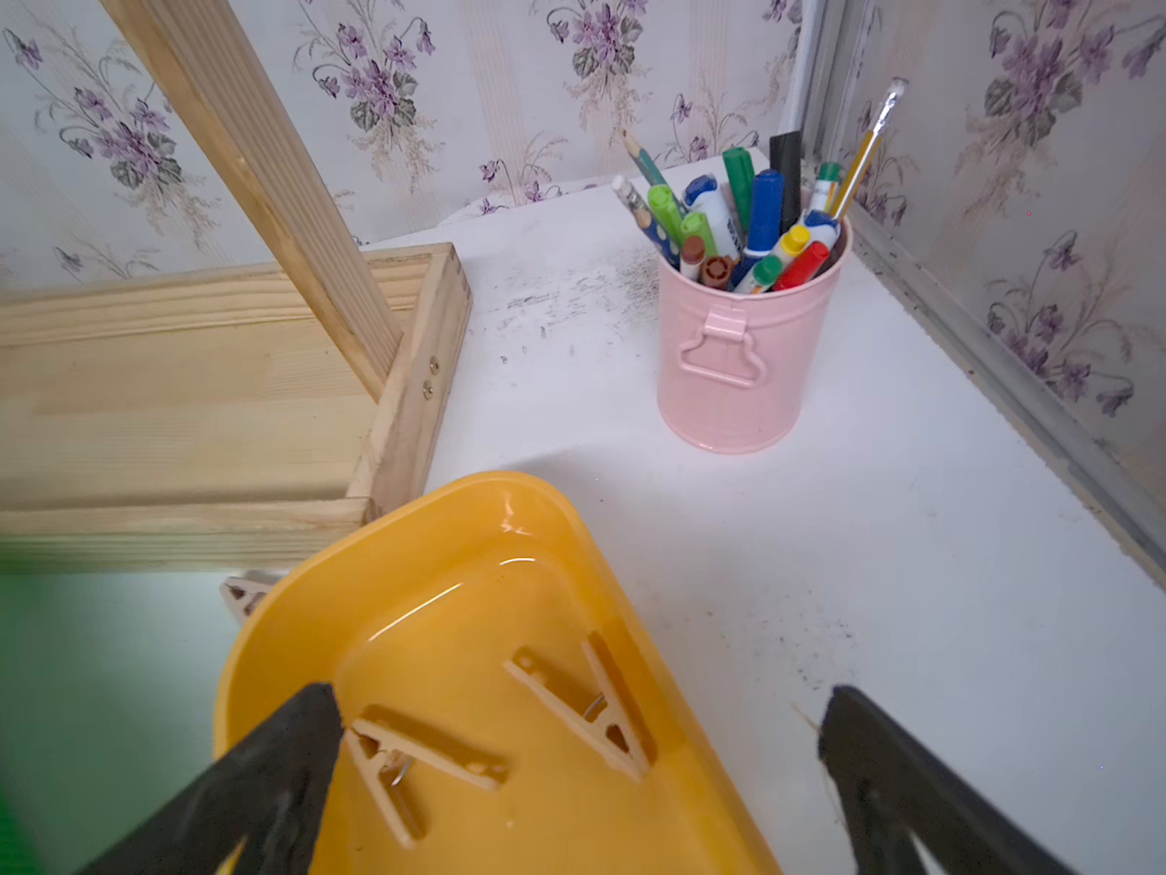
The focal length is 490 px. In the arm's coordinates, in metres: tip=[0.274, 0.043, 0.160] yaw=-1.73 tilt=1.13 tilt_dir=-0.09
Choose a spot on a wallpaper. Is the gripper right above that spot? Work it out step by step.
Wallpaper: pixel (1066, 180)
Where the gripper would land: (627, 788)
Gap right in the image ~ 0.309 m
Gap up in the image ~ 0.302 m
Image right, in the arm's axes = (cos(yaw), sin(yaw)) = (cos(-1.73), sin(-1.73)) = (-0.159, -0.987)
Image up, in the arm's axes = (-sin(yaw), cos(yaw)) = (0.987, -0.159)
Move = gap right * image right + gap up * image up = 0.309 * (-0.159, -0.987) + 0.302 * (0.987, -0.159) = (0.249, -0.353) m
Goal = tip + move = (0.274, 0.043) + (0.249, -0.353) = (0.523, -0.310) m
Distance to move = sqrt(0.249**2 + (-0.353)**2) = 0.432 m
Lined up (within 0.02 m)? 0.432 >= 0.02, so no
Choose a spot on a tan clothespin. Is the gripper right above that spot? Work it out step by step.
Tan clothespin: pixel (619, 745)
Where the gripper would land: (627, 788)
Gap right in the image ~ -0.002 m
Gap up in the image ~ 0.014 m
Image right, in the arm's axes = (cos(yaw), sin(yaw)) = (cos(-1.73), sin(-1.73)) = (-0.159, -0.987)
Image up, in the arm's axes = (-sin(yaw), cos(yaw)) = (0.987, -0.159)
Move = gap right * image right + gap up * image up = -0.002 * (-0.159, -0.987) + 0.014 * (0.987, -0.159) = (0.014, 0.000) m
Goal = tip + move = (0.274, 0.043) + (0.014, 0.000) = (0.288, 0.043) m
Distance to move = sqrt(0.014**2 + 0.000**2) = 0.014 m
Lined up (within 0.02 m)? 0.014 < 0.02, so yes
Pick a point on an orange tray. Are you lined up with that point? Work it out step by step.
Orange tray: pixel (478, 575)
Where the gripper would land: (627, 788)
Gap right in the image ~ -0.077 m
Gap up in the image ~ 0.092 m
Image right, in the arm's axes = (cos(yaw), sin(yaw)) = (cos(-1.73), sin(-1.73)) = (-0.159, -0.987)
Image up, in the arm's axes = (-sin(yaw), cos(yaw)) = (0.987, -0.159)
Move = gap right * image right + gap up * image up = -0.077 * (-0.159, -0.987) + 0.092 * (0.987, -0.159) = (0.103, 0.061) m
Goal = tip + move = (0.274, 0.043) + (0.103, 0.061) = (0.377, 0.104) m
Distance to move = sqrt(0.103**2 + 0.061**2) = 0.120 m
Lined up (within 0.02 m)? 0.120 >= 0.02, so no
